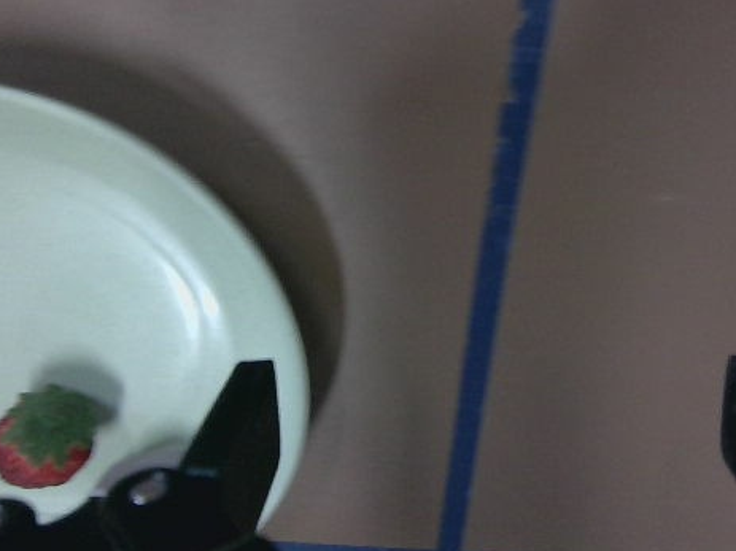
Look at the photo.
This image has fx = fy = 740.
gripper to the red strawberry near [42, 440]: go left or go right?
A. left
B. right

A

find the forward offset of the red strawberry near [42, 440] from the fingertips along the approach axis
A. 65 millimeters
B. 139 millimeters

A

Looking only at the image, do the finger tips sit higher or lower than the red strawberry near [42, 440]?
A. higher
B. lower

A

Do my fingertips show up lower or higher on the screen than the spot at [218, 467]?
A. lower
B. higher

B

